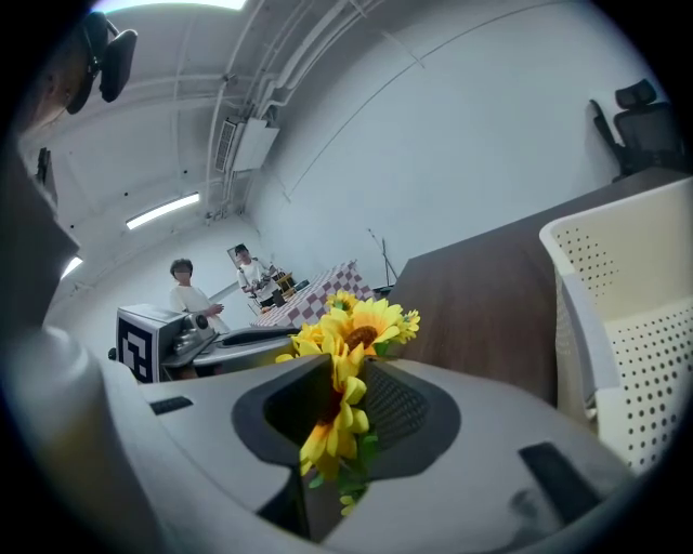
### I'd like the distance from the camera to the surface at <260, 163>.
209.5 cm.

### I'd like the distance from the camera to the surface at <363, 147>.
144.4 cm.

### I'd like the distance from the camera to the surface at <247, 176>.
262.5 cm.

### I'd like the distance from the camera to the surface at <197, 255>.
268.5 cm.

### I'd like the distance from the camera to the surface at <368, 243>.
207.0 cm.

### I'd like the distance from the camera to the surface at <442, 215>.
139.1 cm.

